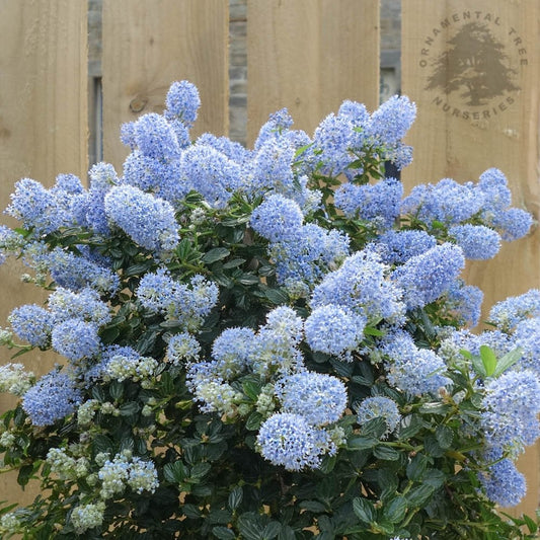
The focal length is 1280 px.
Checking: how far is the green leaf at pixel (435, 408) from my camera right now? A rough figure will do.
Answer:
97 centimetres
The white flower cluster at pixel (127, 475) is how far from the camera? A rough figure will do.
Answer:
96 centimetres
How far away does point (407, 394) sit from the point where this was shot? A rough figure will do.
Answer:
100 centimetres
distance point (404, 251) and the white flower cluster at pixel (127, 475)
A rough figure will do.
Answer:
31 centimetres
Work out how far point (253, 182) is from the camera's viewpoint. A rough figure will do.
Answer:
105 centimetres
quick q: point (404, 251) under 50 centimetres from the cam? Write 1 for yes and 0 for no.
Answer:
0
